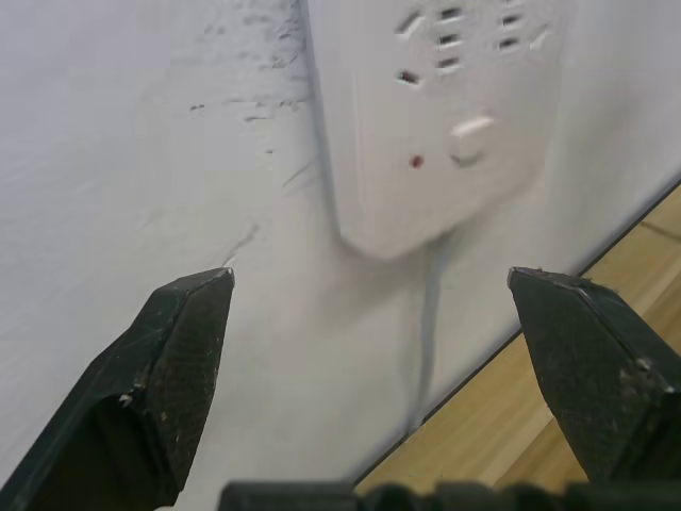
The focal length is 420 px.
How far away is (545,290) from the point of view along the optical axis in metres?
0.089

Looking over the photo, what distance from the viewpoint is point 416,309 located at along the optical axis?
236 mm

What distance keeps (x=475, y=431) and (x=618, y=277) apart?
19.4 centimetres

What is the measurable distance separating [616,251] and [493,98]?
1.010 ft

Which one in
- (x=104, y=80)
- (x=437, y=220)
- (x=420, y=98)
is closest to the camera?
(x=104, y=80)

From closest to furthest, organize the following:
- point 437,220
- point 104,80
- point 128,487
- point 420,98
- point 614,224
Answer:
1. point 128,487
2. point 104,80
3. point 420,98
4. point 437,220
5. point 614,224

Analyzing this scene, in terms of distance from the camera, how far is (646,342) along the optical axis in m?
0.066

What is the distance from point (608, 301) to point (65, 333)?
14.1 cm

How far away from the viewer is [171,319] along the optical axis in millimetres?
73

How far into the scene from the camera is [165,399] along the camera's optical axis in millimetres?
67

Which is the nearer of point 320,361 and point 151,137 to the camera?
point 151,137

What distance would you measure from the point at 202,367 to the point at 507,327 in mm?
304

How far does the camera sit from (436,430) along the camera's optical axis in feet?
0.931

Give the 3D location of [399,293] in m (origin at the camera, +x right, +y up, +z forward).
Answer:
(0.030, -0.020, 0.216)

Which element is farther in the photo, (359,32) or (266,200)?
(266,200)

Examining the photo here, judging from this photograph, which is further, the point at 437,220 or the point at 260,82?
the point at 437,220

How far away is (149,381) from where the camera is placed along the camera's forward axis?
6.3cm

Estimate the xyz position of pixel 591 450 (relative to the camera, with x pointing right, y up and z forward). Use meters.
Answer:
(0.044, -0.034, 0.073)

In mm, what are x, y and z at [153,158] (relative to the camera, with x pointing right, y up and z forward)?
(-53, 27, 118)

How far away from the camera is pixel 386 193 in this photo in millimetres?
146

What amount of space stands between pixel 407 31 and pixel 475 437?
249mm

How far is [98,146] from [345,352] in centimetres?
14.1

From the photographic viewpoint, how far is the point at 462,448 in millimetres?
270
